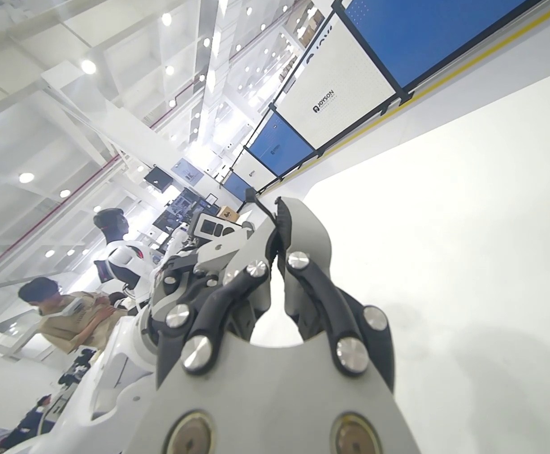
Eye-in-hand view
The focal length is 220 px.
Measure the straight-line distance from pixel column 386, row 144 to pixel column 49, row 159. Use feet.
20.9 feet
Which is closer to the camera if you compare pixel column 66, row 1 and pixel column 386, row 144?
pixel column 386, row 144
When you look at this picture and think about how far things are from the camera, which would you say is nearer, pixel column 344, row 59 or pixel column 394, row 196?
pixel column 394, row 196
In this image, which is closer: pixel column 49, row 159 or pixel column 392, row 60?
pixel column 392, row 60
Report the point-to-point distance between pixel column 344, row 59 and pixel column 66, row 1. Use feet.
15.5 feet
